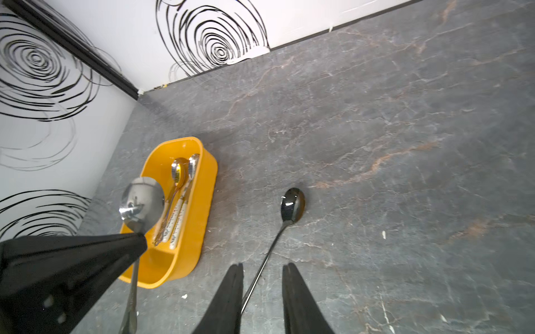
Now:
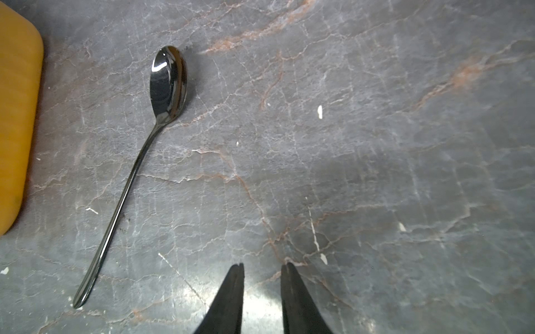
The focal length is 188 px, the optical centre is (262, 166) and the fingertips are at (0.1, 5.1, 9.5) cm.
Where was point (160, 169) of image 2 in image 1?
[284, 251]
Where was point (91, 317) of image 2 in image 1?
out of view
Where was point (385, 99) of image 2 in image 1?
[424, 234]
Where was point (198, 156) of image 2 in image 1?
[308, 247]
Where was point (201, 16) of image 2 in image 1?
[309, 166]
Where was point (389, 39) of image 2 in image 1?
[424, 199]
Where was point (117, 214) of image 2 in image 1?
[258, 275]
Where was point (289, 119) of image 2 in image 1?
[364, 235]
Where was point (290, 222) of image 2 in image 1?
[368, 300]
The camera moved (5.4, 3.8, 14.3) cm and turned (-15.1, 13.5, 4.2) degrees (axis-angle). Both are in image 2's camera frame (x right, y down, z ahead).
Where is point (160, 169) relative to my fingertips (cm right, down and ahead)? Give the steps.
Same point in image 1: (284, 251)
Lens distortion: small
Corrected for the turn = (284, 251) rotated by (15.1, -13.5, -4.2) degrees = (243, 196)
Parallax in x = 243 - 160 = 83 px
Pixels from centre = 243 - 262 = -19 px
Depth = (focal length * move right - pixels from centre * move ahead) / parallax = (188 * 5.4 - (-19) * 14.3) / 83 = (1015.2 - (-271.7)) / 83 = 1286.9 / 83 = 15.5 cm
Right of the camera = (x - centre x) * depth / focal length = (160 - 262) * 15.5 / 188 = -8.4 cm
Down from the camera = (y - centre y) * depth / focal length = (169 - 166) * 15.5 / 188 = 0.2 cm
From the fingertips = (right, down, depth) - fingertips = (-8.4, 0.2, 15.5) - (0.1, 5.1, 9.5) = (-8.5, -4.9, 6.0) cm
Would the fingertips close on that exact spot? no
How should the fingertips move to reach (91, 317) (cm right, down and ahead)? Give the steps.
Same point in image 1: out of view, so can't triangulate
Depth by eye ≈ 15.3 cm
Right of the camera ≈ -14.0 cm
Down from the camera ≈ 11.6 cm
From the fingertips = (right, down, depth) - fingertips = (-14.0, 11.6, 15.3) - (0.1, 5.1, 9.5) = (-14.1, 6.5, 5.8) cm
Would the fingertips close on that exact spot? no
